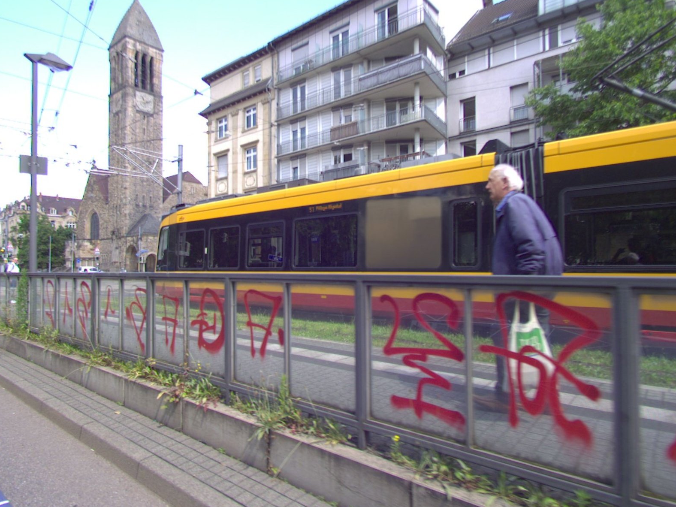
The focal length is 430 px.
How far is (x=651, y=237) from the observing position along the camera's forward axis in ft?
27.4

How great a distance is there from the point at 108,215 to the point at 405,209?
80030 millimetres

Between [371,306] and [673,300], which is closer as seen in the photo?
[673,300]

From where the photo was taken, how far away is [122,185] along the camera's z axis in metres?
72.1

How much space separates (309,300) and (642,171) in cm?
670

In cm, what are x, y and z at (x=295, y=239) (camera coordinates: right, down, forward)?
(-106, -33, 1060)

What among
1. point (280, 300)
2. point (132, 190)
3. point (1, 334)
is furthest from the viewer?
point (132, 190)

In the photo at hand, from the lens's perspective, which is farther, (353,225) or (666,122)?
(353,225)

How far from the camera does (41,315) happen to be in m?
5.63

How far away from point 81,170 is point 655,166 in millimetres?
21063

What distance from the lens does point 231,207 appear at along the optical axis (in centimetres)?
1225

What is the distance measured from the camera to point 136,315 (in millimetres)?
12062

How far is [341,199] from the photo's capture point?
9.84m

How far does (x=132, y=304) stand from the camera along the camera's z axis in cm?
1500

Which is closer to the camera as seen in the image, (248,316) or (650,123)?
(650,123)

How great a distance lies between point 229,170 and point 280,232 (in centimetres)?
2670

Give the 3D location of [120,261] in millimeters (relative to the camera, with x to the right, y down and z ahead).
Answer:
(-38140, 1351, 72383)

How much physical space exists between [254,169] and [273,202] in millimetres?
25245

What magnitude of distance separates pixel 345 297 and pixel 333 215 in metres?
1.85

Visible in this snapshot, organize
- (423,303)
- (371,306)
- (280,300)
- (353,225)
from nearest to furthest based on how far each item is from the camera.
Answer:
(423,303)
(371,306)
(280,300)
(353,225)

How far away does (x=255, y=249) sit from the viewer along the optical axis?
11.4 metres

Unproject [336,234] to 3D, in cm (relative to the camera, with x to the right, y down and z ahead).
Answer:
(-5, -51, 1186)

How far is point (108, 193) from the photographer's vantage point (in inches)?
2979
